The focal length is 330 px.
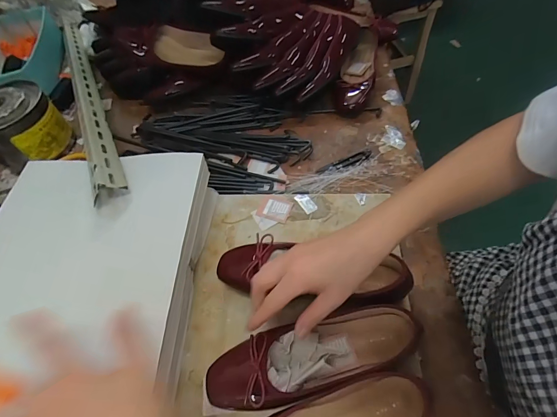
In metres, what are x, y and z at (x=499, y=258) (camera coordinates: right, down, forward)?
(0.310, 0.070, 0.463)

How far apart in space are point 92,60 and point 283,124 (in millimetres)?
480

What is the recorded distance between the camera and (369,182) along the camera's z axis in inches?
20.96

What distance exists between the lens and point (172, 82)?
0.66 meters

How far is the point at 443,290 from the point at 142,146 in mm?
554

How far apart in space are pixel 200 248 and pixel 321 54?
42.9 centimetres

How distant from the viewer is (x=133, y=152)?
2.018 ft

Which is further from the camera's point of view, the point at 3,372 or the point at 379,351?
the point at 379,351

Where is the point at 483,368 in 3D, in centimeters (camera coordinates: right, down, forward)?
(23.5, 18.3, 38.4)

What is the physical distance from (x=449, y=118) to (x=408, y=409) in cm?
234.3

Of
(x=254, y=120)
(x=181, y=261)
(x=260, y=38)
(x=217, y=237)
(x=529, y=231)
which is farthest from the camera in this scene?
(x=254, y=120)

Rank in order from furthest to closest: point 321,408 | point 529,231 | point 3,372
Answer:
1. point 321,408
2. point 529,231
3. point 3,372

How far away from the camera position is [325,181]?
0.54 meters

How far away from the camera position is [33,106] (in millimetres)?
584

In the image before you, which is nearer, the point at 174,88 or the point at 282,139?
the point at 282,139

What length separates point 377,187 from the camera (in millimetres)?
527

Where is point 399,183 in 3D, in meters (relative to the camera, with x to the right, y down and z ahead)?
(0.195, -0.041, 0.527)

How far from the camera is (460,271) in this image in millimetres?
500

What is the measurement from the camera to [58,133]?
60.6 cm

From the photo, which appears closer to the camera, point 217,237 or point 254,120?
point 217,237

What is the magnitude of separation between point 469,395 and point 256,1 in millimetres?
637

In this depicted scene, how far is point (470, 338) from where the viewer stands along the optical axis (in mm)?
405

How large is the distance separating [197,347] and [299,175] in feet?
0.98
